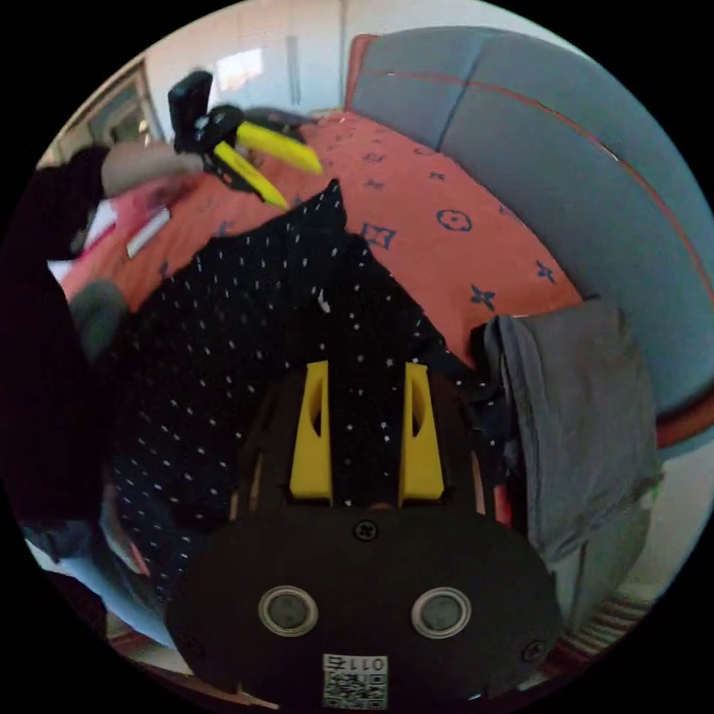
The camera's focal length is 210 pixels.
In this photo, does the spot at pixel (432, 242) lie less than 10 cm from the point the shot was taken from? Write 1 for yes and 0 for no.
0

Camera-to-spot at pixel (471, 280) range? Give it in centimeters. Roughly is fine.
approximately 28 cm

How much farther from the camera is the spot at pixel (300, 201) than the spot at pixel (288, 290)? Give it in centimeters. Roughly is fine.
approximately 9 cm

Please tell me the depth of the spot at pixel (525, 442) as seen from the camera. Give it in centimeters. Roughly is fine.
approximately 15 cm

